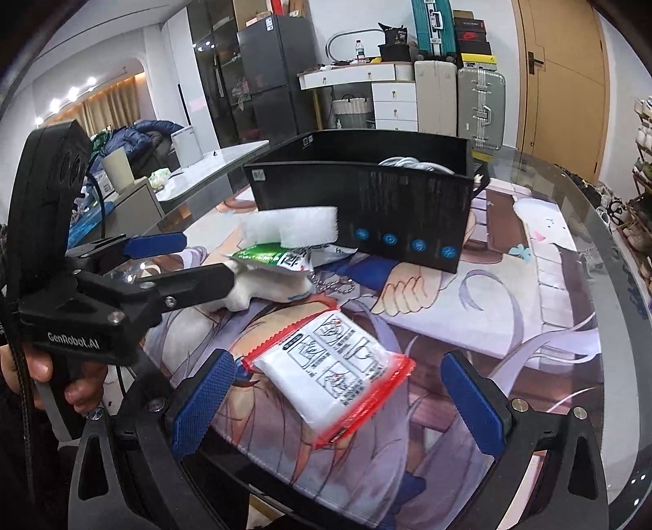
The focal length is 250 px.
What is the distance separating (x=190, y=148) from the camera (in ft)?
3.427

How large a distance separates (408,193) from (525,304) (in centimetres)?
11.4

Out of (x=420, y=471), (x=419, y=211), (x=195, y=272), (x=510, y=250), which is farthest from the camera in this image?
(x=510, y=250)

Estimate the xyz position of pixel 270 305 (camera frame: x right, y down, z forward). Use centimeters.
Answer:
(-4.7, 1.6, 17.0)

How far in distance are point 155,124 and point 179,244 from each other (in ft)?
6.279

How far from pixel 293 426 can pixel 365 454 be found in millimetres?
38

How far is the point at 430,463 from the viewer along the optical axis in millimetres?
87

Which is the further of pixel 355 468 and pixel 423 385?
pixel 423 385

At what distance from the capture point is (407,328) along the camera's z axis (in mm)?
143

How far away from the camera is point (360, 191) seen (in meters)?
0.157

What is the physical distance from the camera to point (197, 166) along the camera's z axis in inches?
39.55

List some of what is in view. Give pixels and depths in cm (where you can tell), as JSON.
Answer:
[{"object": "small chain", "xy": [335, 286]}, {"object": "plush toy", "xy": [253, 289], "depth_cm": 16.1}]

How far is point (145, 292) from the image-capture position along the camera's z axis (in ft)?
0.269

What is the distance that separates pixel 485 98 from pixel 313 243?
6.066 ft

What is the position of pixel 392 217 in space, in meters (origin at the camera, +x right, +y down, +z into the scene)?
(0.036, -0.043, 0.162)

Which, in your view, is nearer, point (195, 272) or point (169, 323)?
point (195, 272)

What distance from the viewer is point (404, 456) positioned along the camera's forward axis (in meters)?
0.092

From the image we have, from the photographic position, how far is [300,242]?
0.144 meters
